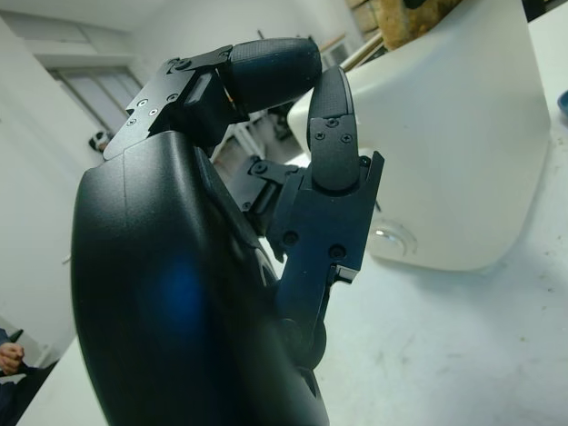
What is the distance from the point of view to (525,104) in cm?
19.5

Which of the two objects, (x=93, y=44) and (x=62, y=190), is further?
(x=93, y=44)

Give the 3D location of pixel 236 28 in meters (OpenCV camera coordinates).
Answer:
(-0.460, -1.796, 2.560)

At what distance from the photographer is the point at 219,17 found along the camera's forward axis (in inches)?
101.10

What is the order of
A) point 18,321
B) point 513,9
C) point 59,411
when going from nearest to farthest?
point 513,9 → point 59,411 → point 18,321

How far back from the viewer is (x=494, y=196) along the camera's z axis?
0.170m

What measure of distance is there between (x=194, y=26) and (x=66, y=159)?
6.135 feet

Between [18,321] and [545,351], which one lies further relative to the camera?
[18,321]

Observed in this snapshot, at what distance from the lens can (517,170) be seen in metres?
0.185

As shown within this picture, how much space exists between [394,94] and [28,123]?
89.78 inches

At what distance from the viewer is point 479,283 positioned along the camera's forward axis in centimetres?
19.1

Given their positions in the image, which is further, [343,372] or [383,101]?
[343,372]

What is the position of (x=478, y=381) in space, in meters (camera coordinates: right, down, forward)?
(0.108, 0.094, 0.153)

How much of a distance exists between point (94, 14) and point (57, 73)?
73.1 centimetres

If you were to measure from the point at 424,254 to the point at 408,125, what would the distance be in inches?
3.84

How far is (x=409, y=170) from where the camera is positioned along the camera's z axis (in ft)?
0.533

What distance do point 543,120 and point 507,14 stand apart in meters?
0.103

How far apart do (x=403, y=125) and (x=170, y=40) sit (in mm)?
3456

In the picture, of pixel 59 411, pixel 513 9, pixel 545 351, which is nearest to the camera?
pixel 545 351

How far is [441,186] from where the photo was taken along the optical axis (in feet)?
0.529

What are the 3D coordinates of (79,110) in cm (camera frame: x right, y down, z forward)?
(-154.8, -77.7, 198.0)

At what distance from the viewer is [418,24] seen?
0.528 feet

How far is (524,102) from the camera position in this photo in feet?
0.635
